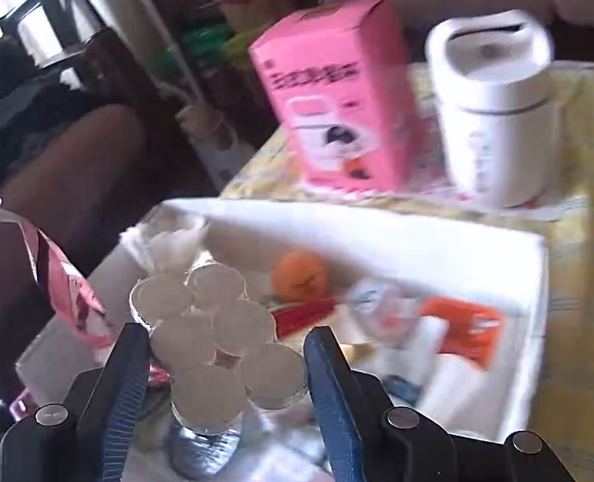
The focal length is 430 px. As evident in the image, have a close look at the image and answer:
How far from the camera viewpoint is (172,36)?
3.766ft

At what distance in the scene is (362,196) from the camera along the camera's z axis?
0.390 m

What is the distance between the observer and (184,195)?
100.4 cm

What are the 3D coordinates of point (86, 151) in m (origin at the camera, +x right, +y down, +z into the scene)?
(-0.422, -0.181, 0.787)

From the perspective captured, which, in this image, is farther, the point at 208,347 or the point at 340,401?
the point at 208,347

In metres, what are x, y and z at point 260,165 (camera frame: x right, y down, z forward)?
(-0.040, -0.085, 0.482)

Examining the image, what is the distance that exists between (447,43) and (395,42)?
0.293ft

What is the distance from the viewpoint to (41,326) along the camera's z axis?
28.95 inches

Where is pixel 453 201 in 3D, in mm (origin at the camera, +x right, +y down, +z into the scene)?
(133, -32, 347)

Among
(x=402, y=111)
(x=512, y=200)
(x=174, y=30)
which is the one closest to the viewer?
(x=512, y=200)

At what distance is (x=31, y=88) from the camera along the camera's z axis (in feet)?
2.552

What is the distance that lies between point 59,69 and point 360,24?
831 mm

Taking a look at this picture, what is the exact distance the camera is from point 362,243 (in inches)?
11.35

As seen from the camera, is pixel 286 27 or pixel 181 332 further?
pixel 286 27

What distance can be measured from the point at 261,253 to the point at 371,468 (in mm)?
283

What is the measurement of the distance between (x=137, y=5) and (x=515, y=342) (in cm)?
171.7

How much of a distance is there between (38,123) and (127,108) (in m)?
0.205

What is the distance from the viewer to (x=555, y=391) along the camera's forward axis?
0.685ft

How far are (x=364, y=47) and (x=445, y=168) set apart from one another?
0.143m

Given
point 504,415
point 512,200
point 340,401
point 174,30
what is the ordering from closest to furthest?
1. point 340,401
2. point 504,415
3. point 512,200
4. point 174,30

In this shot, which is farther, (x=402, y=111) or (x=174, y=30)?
(x=174, y=30)

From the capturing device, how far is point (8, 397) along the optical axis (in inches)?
27.27

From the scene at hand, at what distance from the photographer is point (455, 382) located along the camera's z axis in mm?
213
